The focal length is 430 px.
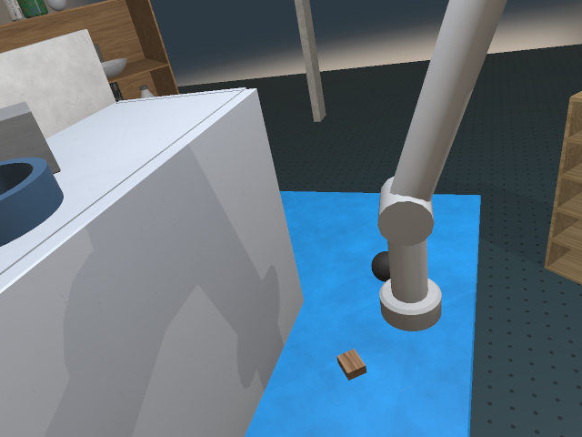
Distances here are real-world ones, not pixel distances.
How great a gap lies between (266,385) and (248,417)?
47mm

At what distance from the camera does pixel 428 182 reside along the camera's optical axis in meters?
0.424

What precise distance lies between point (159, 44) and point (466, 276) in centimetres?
137.1

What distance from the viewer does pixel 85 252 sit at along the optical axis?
0.245m

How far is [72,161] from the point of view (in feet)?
1.142

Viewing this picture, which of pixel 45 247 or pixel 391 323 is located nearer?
pixel 45 247

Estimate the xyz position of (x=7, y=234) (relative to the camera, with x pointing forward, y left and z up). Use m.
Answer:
(0.240, 0.162, -0.009)

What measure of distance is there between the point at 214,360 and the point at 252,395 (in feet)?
0.323

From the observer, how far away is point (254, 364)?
1.487 feet

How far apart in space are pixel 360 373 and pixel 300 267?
220 millimetres

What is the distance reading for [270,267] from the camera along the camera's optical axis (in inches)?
19.12

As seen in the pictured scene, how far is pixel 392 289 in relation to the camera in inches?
20.56

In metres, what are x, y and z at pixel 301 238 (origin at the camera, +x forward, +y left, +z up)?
(0.732, -0.018, -0.034)

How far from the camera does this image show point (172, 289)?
12.62 inches

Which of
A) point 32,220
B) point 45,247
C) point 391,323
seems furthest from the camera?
point 391,323

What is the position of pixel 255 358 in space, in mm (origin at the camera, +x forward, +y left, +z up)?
(457, 38, -150)

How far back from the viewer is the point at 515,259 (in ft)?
5.647

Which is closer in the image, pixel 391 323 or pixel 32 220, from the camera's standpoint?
pixel 32 220

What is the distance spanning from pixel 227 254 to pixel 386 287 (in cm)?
23.5

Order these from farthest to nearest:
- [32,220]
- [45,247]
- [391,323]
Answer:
[391,323] > [32,220] > [45,247]

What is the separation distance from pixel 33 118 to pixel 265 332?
0.309 m

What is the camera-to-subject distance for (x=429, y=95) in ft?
1.256
